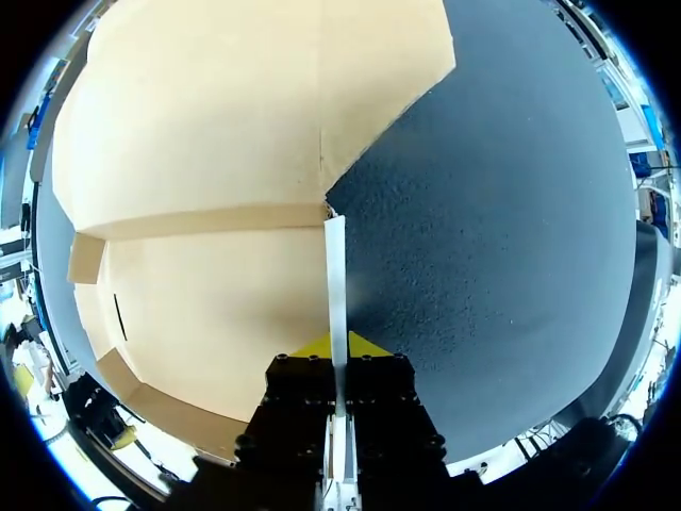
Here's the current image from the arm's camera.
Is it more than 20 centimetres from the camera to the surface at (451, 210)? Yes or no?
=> no
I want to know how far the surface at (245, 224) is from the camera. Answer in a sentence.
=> The camera is separated from the surface at (245, 224) by 10.3 centimetres.
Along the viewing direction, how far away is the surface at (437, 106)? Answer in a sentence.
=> The z-distance from the camera to the surface at (437, 106) is 9.2 centimetres.
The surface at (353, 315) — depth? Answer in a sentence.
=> The surface at (353, 315) has a depth from the camera of 10.7 centimetres.
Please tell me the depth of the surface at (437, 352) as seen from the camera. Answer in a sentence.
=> The estimated depth of the surface at (437, 352) from the camera is 11.0 centimetres.
